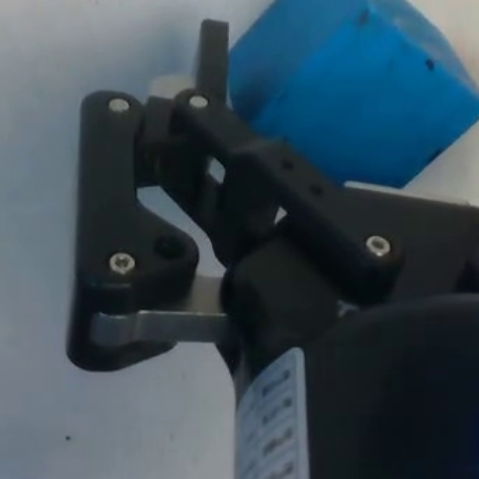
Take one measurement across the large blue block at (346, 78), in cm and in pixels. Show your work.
True size ~ 6.7 cm
Opposite edges: (268, 8), (433, 157)
Apparent size = sqrt((433 - 268)**2 + (157 - 8)**2) = 222 px
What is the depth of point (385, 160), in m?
0.236
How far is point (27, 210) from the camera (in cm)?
29.7
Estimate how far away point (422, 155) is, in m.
0.236
